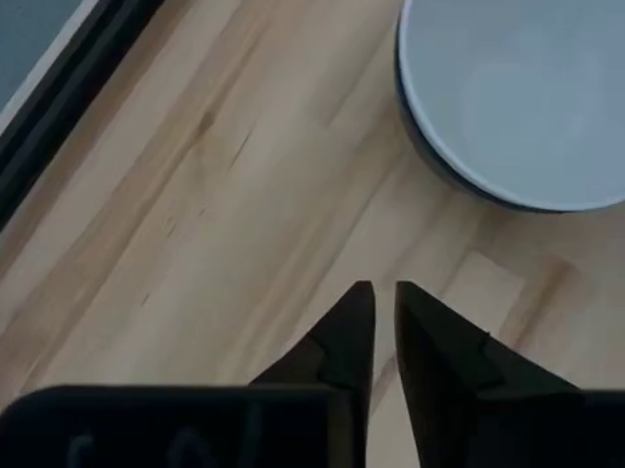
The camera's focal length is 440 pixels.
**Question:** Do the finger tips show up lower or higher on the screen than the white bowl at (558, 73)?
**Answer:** lower

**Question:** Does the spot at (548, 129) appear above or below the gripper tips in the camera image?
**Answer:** above

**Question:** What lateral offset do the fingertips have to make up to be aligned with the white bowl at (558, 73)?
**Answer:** 10.0 centimetres right

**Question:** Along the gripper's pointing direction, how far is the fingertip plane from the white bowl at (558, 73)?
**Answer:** 14.9 centimetres

